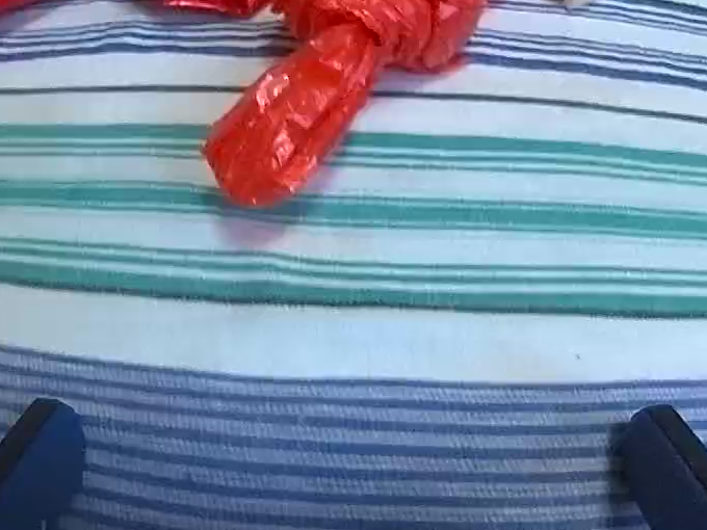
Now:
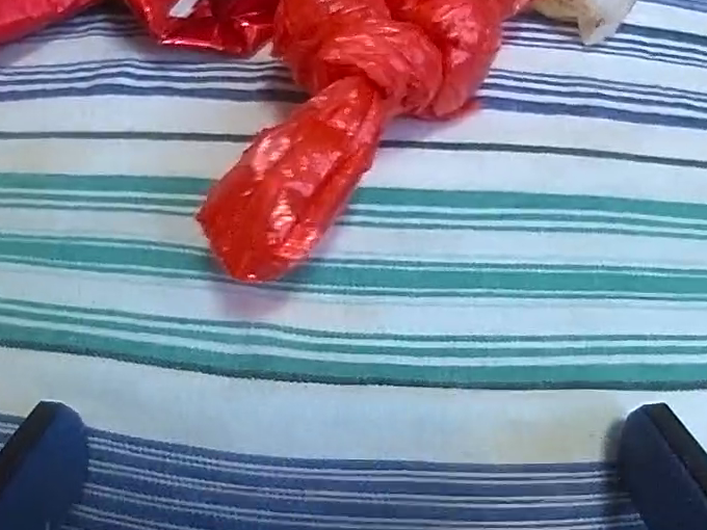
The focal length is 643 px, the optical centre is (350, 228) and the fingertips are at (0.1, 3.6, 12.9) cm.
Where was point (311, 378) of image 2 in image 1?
[308, 302]
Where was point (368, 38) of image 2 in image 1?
out of view
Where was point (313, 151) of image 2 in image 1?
[311, 87]
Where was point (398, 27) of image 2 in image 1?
out of view
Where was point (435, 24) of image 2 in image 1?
out of view
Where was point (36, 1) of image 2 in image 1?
out of view
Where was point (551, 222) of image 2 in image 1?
[536, 165]
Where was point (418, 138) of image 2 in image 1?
[409, 89]
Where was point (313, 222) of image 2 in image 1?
[311, 153]
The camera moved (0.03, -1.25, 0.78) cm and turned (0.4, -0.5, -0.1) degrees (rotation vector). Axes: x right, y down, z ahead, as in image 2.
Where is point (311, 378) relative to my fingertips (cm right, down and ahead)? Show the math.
Match in image 1: (308, 302)
Lens distortion: small
Without the rotation = (308, 302) rotated by (-0.4, 0.5, 0.1) degrees = (313, 306)
Parallax in y = 306 − 378 = -72 px
Pixels from centre = 306 − 228 = 78 px
Depth = (focal length × move down − pixels from centre × move ahead) / parallax = (643 × (-1.25) − 78 × 0.78) / (-72) = (-803.75 − 60.84) / (-72) = -864.59 / (-72) = 12.0 cm
Right of the camera = (x − centre x) × depth / focal length = (311 − 350) × 12.0 / 643 = -0.7 cm
Down from the camera = (y − centre y) × depth / focal length = (378 − 228) × 12.0 / 643 = 2.8 cm
From the fingertips = (right, down, depth) − fingertips = (-0.7, 2.8, 12.0) − (0.1, 3.6, 12.9) = (-0.8, -0.8, -0.9) cm
Between the fingers? yes
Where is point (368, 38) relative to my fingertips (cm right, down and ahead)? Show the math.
Match in image 1: out of view, so can't triangulate
Depth ≈ 12.7 cm
Right of the camera ≈ 0.4 cm
Down from the camera ≈ -3.9 cm
From the fingertips = (right, down, depth) − fingertips = (0.4, -3.9, 12.7) − (0.1, 3.6, 12.9) = (0.3, -7.5, -0.2) cm
Between the fingers? no
